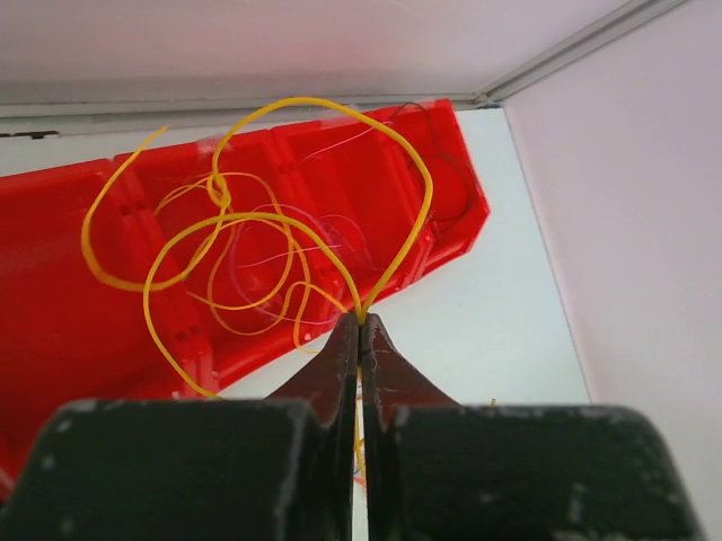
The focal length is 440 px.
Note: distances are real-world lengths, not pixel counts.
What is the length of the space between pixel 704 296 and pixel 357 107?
0.538 metres

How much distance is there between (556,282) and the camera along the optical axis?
73.1 cm

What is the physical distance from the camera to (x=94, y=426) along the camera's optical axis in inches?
1.32

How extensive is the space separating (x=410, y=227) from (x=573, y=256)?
1.360 feet

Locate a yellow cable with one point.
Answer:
(282, 220)

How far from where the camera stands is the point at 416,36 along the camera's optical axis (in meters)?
0.466

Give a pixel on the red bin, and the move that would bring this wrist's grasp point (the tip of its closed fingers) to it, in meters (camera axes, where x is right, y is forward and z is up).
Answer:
(79, 304), offset (-0.206, 0.168, -0.005)

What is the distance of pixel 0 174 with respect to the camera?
12.37 inches

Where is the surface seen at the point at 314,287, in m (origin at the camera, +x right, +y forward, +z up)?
(-0.040, 0.348, -0.011)

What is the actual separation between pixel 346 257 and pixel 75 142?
260 millimetres

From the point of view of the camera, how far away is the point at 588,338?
0.736 meters

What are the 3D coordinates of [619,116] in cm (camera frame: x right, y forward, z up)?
(36.2, 62.0, 22.4)

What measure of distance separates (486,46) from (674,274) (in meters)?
0.411

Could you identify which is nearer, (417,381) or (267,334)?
(417,381)

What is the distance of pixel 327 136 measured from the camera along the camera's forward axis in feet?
1.287

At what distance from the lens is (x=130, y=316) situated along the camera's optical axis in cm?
33.6

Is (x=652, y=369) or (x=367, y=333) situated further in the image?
(x=652, y=369)

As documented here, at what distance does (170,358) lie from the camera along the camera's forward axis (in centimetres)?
28.2

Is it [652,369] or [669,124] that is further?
[652,369]
